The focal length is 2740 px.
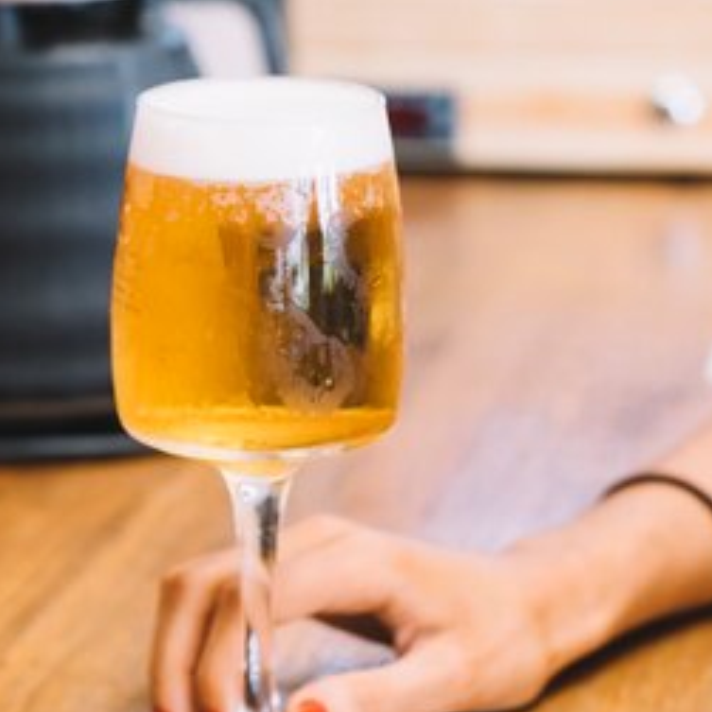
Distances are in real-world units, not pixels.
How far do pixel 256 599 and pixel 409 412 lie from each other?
54cm

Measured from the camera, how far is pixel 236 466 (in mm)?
1009

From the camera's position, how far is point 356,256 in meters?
0.98

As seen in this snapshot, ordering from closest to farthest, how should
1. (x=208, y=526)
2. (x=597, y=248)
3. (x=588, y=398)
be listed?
1. (x=208, y=526)
2. (x=588, y=398)
3. (x=597, y=248)

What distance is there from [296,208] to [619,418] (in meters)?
0.62

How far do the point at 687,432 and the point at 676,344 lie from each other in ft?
0.65

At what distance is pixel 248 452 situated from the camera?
0.99 metres

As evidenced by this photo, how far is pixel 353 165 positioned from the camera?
0.98m

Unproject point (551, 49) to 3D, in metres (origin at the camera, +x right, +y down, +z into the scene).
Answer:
(0.16, -0.26, 2.31)

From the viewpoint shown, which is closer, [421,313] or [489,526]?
[489,526]

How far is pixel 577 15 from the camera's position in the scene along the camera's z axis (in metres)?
2.30

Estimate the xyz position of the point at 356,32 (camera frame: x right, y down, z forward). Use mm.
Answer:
(0, -273, 2339)

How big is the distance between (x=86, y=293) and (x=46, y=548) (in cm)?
19

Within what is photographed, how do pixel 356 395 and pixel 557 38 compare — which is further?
pixel 557 38

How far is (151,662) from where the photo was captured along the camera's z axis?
1.08 metres

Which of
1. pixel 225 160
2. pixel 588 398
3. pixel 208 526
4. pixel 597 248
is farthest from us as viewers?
pixel 597 248

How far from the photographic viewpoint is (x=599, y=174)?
2213 mm

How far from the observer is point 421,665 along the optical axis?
1068 millimetres

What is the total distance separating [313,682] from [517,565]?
12 cm

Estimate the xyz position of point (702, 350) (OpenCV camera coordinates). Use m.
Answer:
(0.21, 0.00, 1.69)

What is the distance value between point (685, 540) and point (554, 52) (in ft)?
3.71

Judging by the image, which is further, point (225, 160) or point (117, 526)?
point (117, 526)

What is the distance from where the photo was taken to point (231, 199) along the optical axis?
3.15ft
